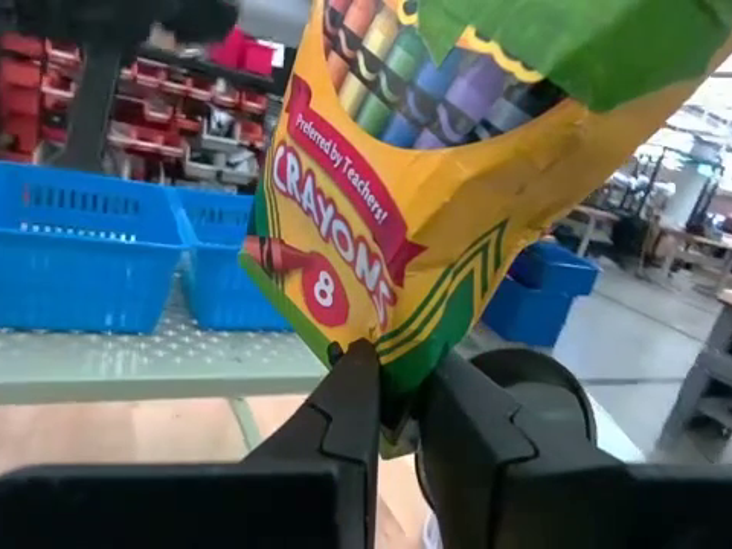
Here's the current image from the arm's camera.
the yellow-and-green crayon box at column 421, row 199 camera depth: 8 cm.
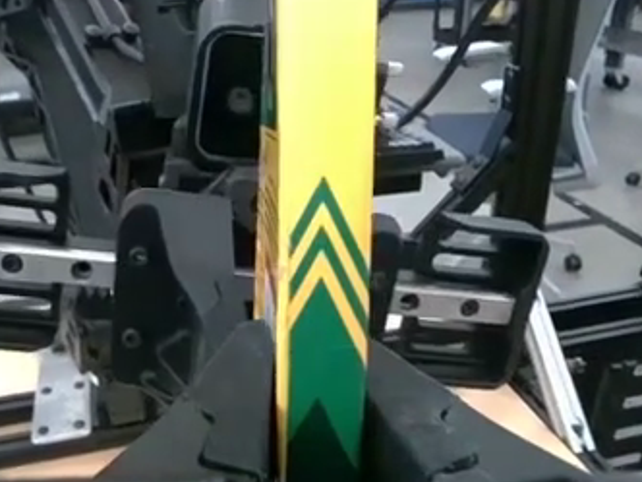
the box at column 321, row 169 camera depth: 7 cm.
